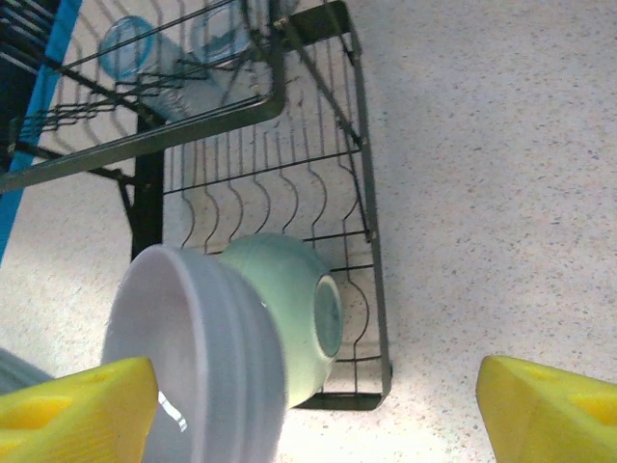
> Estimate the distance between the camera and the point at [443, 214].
From the lens, the point at [443, 214] is about 38.7 cm away.
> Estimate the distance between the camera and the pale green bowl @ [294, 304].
From the lens, the pale green bowl @ [294, 304] is about 28.2 cm away.
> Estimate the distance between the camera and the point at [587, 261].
From the lens, the point at [587, 261] is about 33.5 cm away.
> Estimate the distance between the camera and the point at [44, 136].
From the lens, the point at [44, 136] is about 65.7 cm away.
